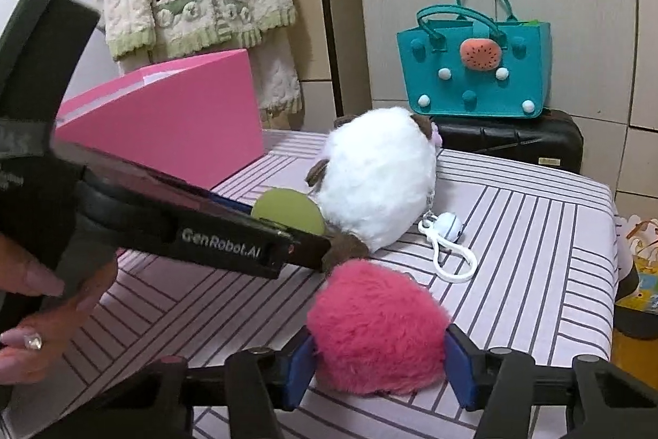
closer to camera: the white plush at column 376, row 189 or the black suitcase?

the white plush

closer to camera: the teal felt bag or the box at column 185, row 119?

the box

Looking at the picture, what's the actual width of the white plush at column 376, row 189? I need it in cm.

approximately 7.5 cm

